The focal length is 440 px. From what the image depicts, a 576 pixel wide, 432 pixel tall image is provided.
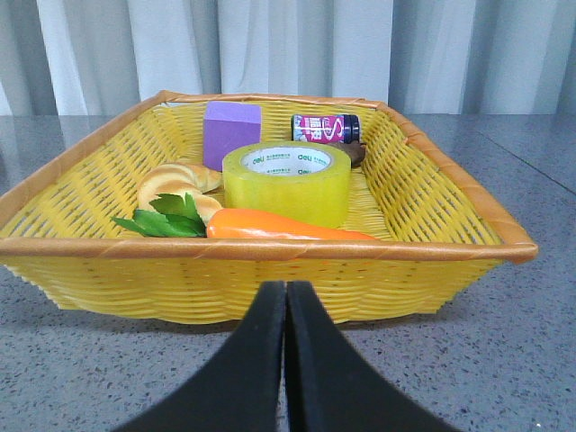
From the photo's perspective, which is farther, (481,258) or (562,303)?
(562,303)

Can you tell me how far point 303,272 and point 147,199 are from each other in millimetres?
176

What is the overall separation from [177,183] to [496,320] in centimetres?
25.0

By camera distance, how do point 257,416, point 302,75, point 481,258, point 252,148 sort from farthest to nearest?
1. point 302,75
2. point 252,148
3. point 481,258
4. point 257,416

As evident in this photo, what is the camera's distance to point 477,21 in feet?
2.348

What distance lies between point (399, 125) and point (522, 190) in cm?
14.6

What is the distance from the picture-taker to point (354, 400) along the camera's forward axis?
6.2 cm

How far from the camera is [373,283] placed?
9.56 inches

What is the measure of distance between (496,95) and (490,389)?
0.649 m

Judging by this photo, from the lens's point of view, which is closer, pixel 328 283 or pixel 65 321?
pixel 328 283

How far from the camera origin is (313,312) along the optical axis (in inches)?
3.61

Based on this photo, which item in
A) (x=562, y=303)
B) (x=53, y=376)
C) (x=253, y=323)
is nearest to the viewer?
(x=253, y=323)

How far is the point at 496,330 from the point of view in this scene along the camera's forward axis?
0.275m

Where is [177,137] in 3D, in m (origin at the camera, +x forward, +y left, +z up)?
(0.531, 0.128, 0.082)

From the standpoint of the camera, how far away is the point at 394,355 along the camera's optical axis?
256 mm

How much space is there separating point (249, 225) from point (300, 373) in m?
0.226

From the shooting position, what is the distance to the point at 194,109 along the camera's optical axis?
1.798ft

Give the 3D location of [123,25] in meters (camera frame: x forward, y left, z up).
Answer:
(0.691, 0.249, 0.278)

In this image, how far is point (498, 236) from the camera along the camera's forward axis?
0.776 ft

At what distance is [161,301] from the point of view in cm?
25.0

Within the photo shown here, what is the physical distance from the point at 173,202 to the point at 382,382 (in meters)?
0.272

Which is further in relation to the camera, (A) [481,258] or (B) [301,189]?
(B) [301,189]

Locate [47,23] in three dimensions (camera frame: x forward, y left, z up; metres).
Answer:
(0.673, 0.358, 0.273)
